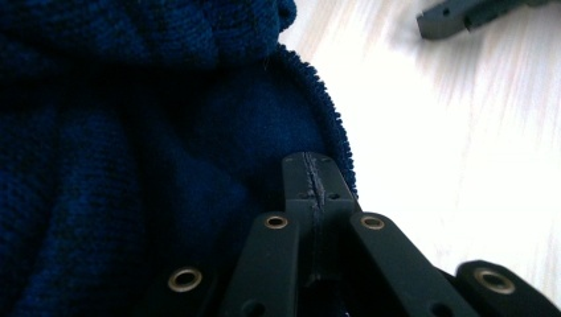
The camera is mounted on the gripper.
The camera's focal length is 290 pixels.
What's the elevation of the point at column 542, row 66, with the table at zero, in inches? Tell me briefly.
Its height is 0 inches.
